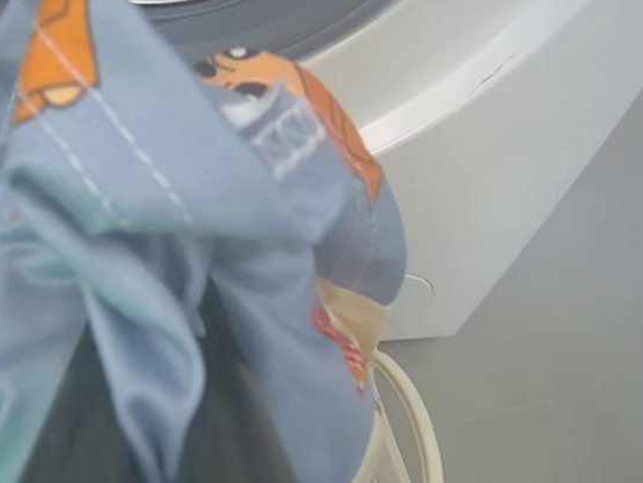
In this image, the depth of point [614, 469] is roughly 22.1 inches.
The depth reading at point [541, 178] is 16.8 inches.
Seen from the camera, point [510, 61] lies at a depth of 13.1 inches.
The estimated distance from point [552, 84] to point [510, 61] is 1.5 inches.
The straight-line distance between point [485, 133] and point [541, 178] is 2.9 inches.
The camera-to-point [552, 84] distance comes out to 14.0 inches.
